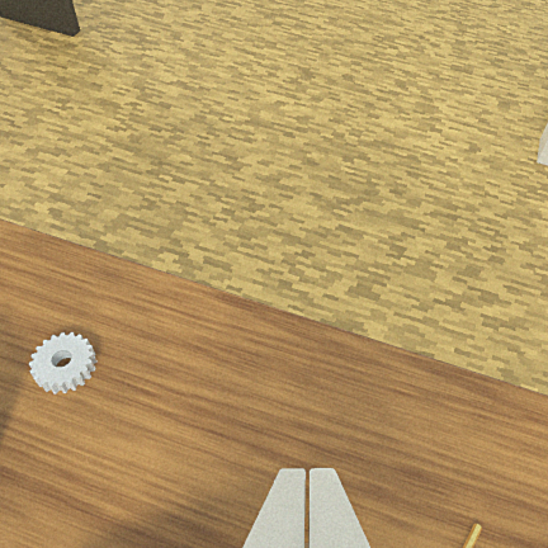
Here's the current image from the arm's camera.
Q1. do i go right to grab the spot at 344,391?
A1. Yes

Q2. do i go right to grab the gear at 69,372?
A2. No

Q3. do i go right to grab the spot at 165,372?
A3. No

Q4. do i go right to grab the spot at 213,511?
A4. No

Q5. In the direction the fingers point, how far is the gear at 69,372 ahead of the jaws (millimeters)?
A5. 145 mm

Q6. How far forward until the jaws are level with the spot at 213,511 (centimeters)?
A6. 11.2 cm

